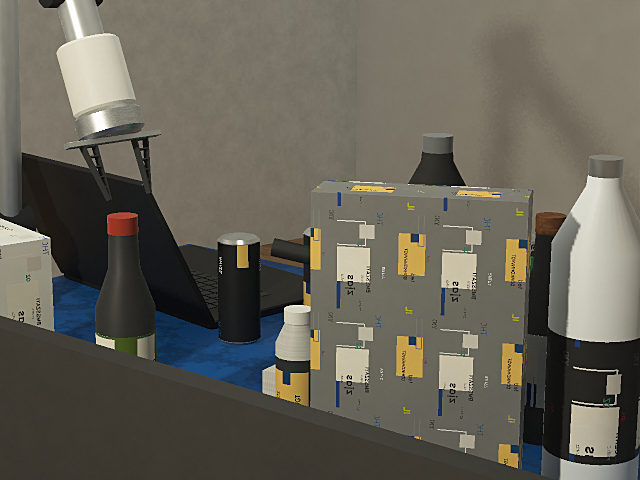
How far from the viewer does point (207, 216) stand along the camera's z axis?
4.814 metres

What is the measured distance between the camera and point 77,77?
1420 mm

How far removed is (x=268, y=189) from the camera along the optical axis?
4977 mm

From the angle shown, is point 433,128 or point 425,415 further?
point 433,128

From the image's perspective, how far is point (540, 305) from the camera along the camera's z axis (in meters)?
1.306

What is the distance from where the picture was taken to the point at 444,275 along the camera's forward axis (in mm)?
1137

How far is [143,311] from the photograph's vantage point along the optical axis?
1301 mm

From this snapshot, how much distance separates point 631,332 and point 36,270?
59.9 cm

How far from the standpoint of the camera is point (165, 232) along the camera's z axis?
1633 millimetres

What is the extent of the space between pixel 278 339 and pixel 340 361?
212mm

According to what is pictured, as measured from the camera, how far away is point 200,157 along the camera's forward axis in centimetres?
474.7

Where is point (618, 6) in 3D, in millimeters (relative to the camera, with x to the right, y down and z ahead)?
(941, -736, 4178)

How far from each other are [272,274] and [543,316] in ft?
2.300

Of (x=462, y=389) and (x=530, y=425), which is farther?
(x=530, y=425)

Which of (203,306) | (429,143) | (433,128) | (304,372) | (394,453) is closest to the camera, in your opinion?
(394,453)

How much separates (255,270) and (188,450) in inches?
30.49

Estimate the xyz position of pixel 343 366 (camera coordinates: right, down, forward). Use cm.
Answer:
(2.1, 11.2, 117.6)
